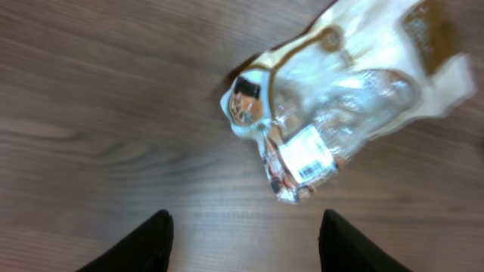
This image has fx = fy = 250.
**In the gripper's camera frame: up or down to point at the bag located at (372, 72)?**
Up.

**Tell me the gap between the fingertips and the white printed label.**
13.3 cm.

**How far must the end effector move forward until its tips are level with the barcode?**
11.1 cm.

**How far left or right should I steer the arm to line up with the bag?**
11.2 cm right.

**Is the barcode to the gripper's left or to its right?**
Right.

